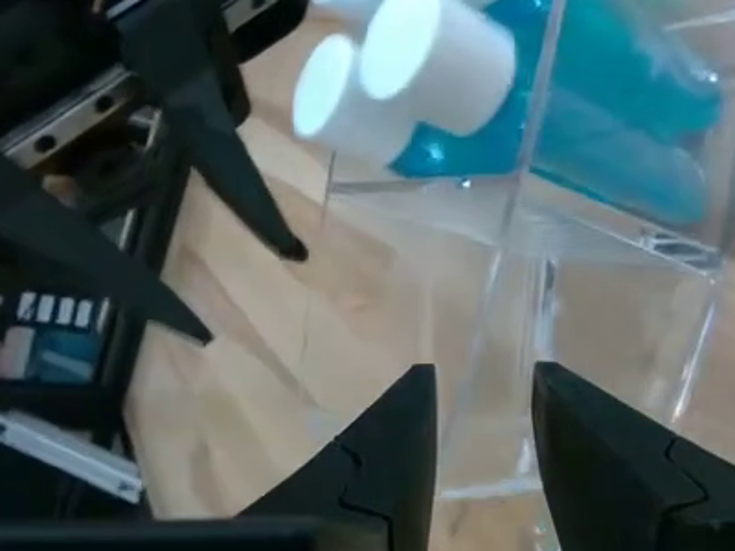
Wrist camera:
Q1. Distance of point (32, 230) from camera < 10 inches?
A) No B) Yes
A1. B)

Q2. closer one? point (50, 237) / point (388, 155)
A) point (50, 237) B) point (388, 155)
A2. B)

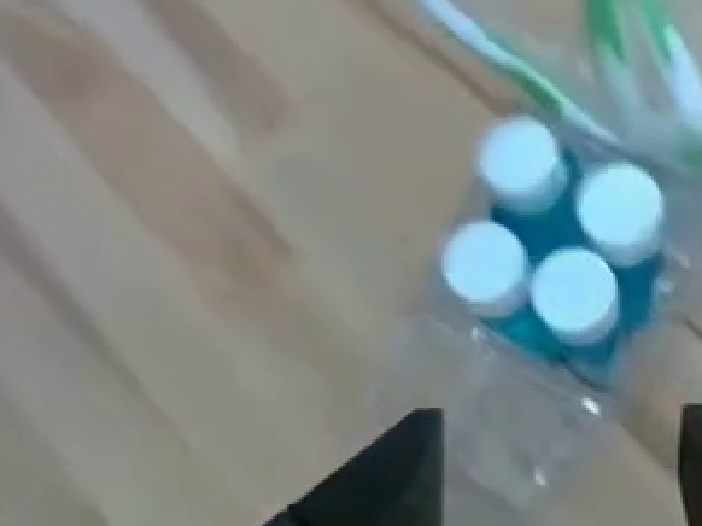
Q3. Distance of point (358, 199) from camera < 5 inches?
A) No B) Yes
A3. A)

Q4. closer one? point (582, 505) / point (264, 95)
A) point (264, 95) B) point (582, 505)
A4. B)

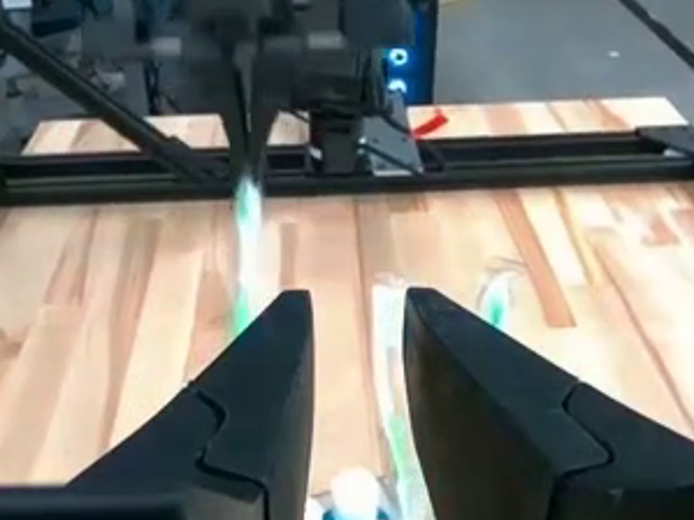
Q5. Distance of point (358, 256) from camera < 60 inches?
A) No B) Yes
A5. B)

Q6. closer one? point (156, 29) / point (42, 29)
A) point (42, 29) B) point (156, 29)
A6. B)

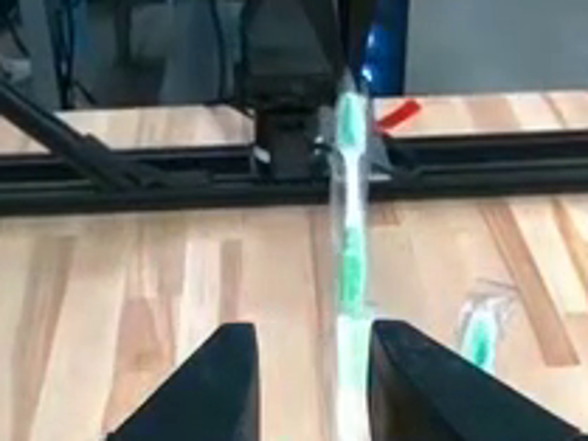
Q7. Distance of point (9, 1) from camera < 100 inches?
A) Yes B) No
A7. A)

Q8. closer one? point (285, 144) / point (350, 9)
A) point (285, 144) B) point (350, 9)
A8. B)

